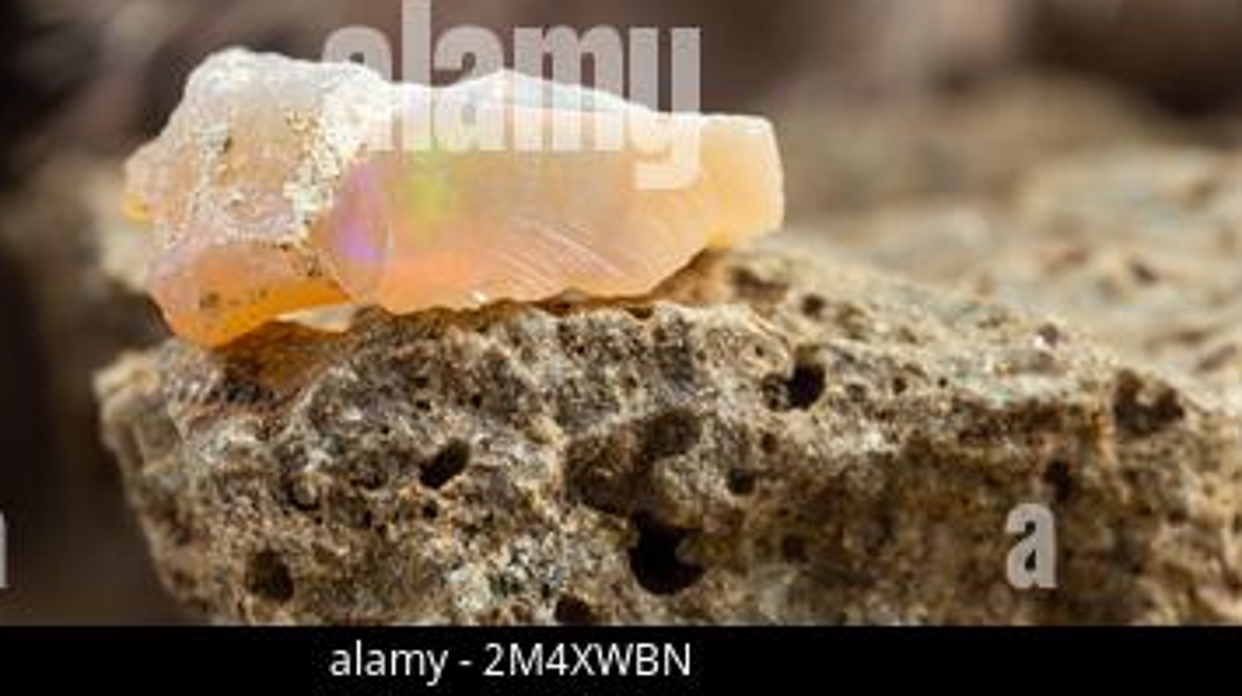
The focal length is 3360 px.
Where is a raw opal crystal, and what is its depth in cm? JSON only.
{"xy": [428, 190], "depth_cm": 10.7}
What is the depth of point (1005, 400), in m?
0.110
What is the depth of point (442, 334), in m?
0.107
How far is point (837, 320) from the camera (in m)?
0.113
